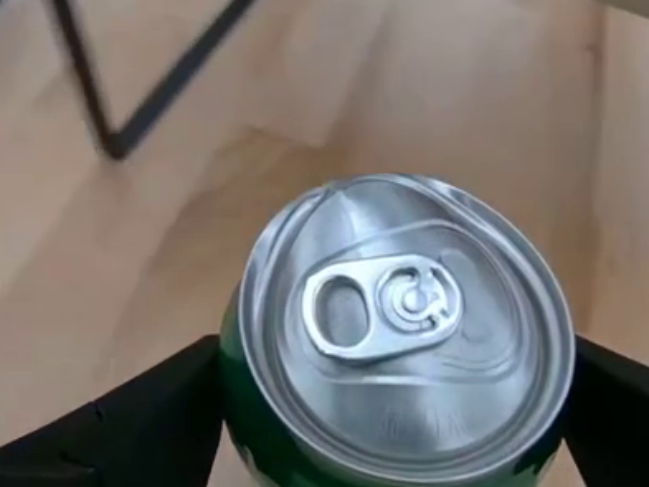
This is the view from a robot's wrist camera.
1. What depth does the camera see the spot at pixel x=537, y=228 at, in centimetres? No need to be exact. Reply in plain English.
From the lens, the spot at pixel x=537, y=228 is about 25 cm away.
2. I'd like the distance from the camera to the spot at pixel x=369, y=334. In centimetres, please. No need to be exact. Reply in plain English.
The range from the camera to the spot at pixel x=369, y=334 is 9 cm.
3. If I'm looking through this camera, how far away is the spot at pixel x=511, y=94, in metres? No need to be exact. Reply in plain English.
The distance from the camera to the spot at pixel x=511, y=94 is 0.30 m.
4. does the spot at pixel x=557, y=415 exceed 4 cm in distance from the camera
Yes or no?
yes
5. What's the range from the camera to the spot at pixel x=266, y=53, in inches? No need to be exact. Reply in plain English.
From the viewpoint of this photo, the spot at pixel x=266, y=53 is 12 in away.
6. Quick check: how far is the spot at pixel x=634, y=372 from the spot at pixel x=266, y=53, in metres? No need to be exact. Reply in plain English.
The distance separating the spot at pixel x=634, y=372 and the spot at pixel x=266, y=53 is roughly 0.26 m.
